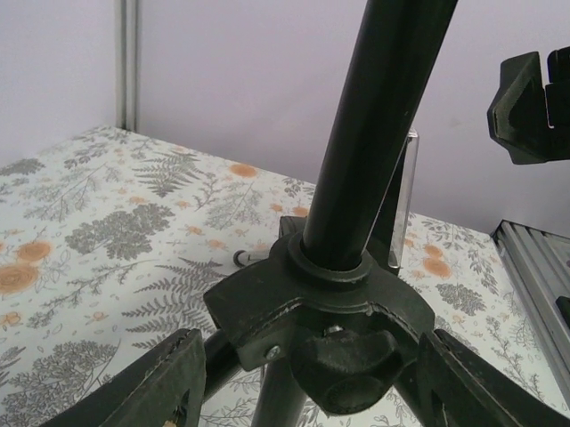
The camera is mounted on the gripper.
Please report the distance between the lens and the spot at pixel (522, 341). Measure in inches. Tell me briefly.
About 16.8 inches from the camera.
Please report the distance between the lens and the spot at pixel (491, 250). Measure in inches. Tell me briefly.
About 23.4 inches from the camera.
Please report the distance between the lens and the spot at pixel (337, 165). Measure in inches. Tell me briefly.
About 3.9 inches from the camera.
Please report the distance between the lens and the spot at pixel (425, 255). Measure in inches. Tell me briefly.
About 21.3 inches from the camera.
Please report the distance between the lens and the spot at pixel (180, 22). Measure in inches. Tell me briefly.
About 25.5 inches from the camera.
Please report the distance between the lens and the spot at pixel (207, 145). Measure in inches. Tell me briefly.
About 29.0 inches from the camera.
